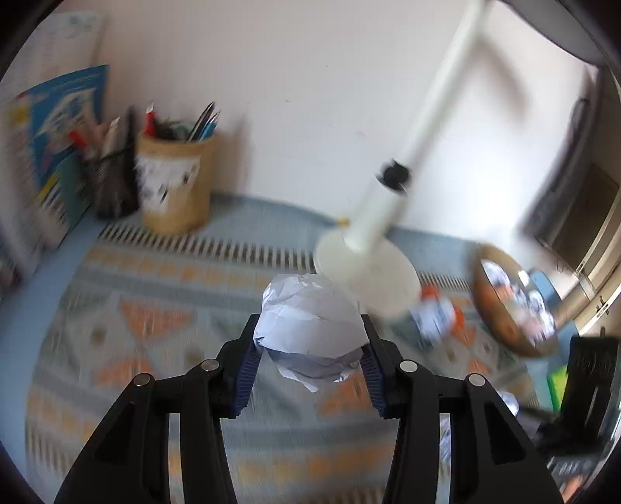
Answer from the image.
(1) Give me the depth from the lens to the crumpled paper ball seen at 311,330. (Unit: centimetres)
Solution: Depth: 9.2 centimetres.
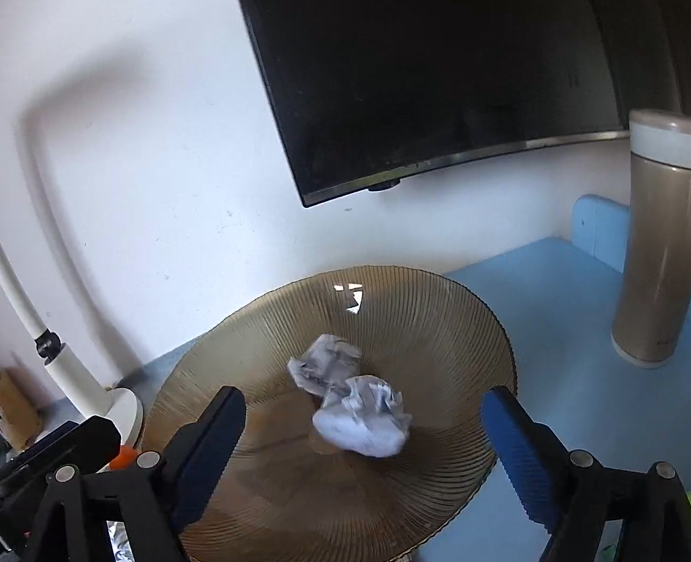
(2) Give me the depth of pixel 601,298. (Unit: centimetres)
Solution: Depth: 27.2 centimetres.
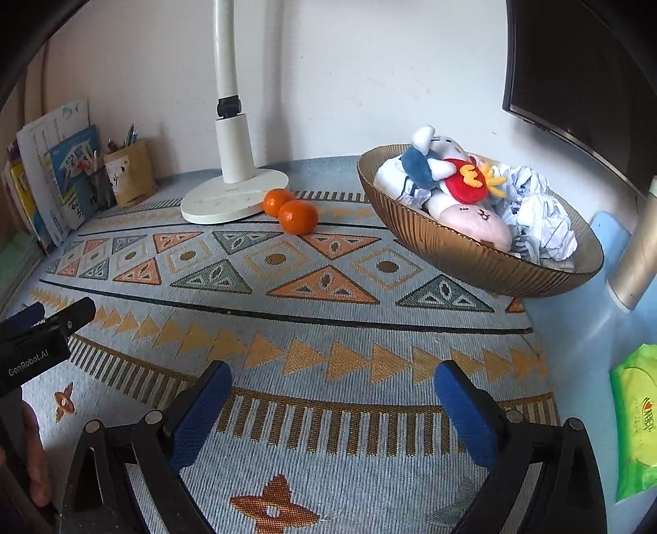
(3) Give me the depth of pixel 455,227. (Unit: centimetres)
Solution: Depth: 14.1 centimetres.
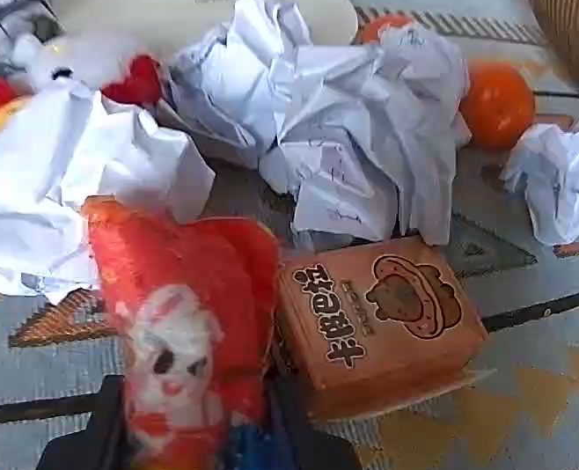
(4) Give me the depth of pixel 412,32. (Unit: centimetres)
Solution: Depth: 19.5 centimetres.
